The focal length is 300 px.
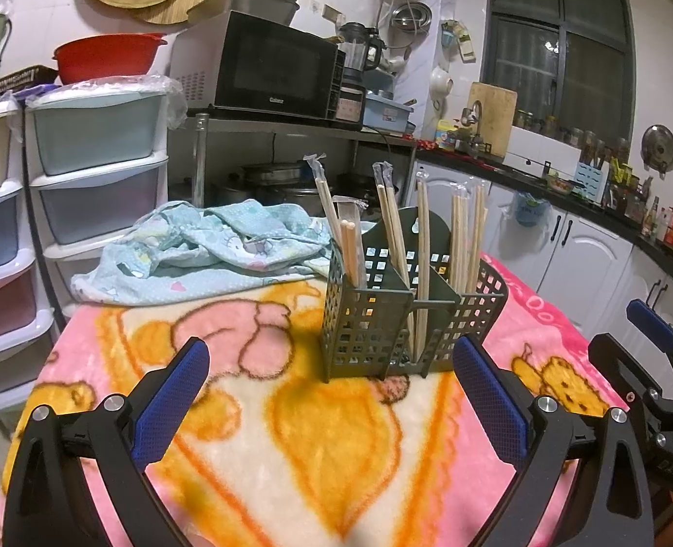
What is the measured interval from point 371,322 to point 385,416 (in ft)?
0.30

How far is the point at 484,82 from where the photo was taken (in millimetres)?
1550

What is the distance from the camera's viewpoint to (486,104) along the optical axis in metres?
1.53

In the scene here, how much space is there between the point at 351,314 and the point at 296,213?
31.4 cm

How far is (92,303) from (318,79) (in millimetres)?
807

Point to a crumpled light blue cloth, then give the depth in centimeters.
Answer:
(210,248), 40.4 centimeters

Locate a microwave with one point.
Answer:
(258, 67)

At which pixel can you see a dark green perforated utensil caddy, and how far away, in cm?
(365, 325), 26.2 cm

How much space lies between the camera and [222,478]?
173 millimetres

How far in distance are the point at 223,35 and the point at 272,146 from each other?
69.4 cm

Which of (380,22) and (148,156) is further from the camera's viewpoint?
(380,22)

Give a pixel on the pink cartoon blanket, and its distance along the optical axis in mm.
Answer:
[308, 443], 218 mm

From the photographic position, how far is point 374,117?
3.794 feet

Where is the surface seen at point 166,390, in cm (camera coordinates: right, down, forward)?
(-5.1, 3.6, 7.5)

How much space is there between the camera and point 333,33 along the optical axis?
111.8cm

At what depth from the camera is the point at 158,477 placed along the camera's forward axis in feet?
0.51

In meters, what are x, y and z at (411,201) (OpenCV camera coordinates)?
(0.400, -0.381, 1.537)

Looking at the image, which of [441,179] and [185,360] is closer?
[185,360]

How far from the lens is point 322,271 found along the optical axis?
1.460ft

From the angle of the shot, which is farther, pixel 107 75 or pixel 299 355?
pixel 107 75

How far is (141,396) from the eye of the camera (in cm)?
6.8
